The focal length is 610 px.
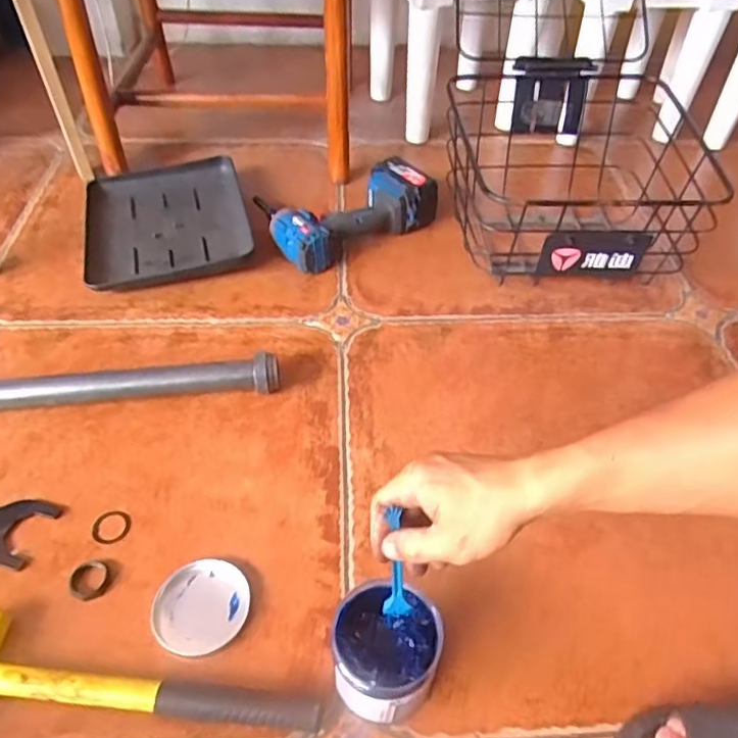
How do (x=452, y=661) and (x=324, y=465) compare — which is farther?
(x=324, y=465)

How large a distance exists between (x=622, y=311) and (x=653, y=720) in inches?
20.24

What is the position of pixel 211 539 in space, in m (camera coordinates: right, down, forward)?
(-0.153, 0.166, 0.598)

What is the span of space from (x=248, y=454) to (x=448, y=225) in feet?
1.58

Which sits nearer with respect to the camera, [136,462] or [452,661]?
[452,661]

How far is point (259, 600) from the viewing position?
0.56 metres

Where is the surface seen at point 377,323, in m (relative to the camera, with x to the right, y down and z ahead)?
(0.011, -0.061, 0.812)

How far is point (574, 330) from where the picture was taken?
2.657ft

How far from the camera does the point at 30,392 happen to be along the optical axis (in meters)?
0.67

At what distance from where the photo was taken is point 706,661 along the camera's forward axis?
1.777 ft

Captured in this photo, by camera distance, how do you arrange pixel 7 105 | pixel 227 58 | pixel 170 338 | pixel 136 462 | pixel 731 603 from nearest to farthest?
pixel 731 603 → pixel 136 462 → pixel 170 338 → pixel 7 105 → pixel 227 58

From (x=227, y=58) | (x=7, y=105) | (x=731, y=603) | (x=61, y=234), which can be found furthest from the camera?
(x=227, y=58)

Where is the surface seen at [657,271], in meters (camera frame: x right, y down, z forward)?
(0.392, -0.133, 0.831)

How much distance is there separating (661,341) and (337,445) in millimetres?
451

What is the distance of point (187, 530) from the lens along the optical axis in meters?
0.60

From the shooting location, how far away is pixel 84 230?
89.0 cm

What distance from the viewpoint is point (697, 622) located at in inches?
22.29

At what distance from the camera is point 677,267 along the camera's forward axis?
0.82 m

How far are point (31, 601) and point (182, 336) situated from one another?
1.145ft

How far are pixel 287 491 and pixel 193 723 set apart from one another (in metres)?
0.22

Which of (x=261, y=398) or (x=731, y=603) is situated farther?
(x=261, y=398)

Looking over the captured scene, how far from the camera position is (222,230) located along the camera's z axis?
2.933ft

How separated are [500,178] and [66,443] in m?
0.74
